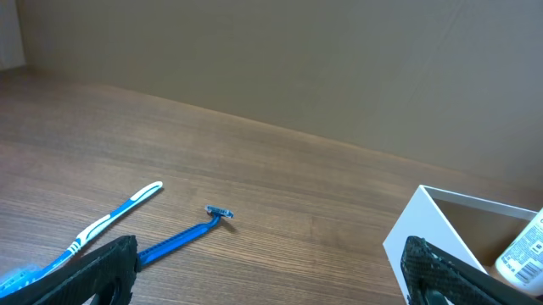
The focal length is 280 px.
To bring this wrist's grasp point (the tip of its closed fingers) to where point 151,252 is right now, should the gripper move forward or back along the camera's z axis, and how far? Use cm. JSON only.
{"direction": "forward", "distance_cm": 17.9}

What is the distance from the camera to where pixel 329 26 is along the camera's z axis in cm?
52.5

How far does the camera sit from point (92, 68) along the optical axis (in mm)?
593

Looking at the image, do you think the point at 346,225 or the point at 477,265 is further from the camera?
the point at 346,225

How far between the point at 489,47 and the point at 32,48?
0.932m

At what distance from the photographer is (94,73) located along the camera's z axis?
598mm

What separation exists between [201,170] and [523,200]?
27.68 inches

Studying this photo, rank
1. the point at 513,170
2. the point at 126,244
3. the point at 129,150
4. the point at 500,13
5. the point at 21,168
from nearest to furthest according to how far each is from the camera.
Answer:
1. the point at 126,244
2. the point at 21,168
3. the point at 129,150
4. the point at 500,13
5. the point at 513,170

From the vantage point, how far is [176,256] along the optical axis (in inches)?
11.12

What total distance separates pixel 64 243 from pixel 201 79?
0.413m

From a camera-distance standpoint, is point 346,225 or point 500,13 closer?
point 346,225

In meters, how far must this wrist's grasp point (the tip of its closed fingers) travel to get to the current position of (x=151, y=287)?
0.208

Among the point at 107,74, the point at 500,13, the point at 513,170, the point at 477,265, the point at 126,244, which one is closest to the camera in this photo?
the point at 126,244

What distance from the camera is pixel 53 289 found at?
0.060 m

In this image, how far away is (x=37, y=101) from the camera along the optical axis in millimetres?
477

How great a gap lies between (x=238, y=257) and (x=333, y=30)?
0.446m

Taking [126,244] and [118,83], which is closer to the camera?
[126,244]

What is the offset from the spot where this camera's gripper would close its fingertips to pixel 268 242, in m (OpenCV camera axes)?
(-0.003, 0.073, 0.233)

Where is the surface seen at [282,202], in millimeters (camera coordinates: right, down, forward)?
(14, 72, 400)

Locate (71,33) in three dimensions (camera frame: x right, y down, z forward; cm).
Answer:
(-41.2, -24.7, 56.0)

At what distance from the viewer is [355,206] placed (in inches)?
17.11

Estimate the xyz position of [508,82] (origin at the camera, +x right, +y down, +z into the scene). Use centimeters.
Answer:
(48.3, -14.4, 55.6)

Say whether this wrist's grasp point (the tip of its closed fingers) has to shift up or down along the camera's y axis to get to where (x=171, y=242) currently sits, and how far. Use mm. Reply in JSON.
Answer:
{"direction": "down", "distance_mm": 61}

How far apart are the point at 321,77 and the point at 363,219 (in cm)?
30.7

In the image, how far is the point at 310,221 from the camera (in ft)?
1.246

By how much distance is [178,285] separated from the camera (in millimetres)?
256

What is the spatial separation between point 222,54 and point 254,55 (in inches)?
2.62
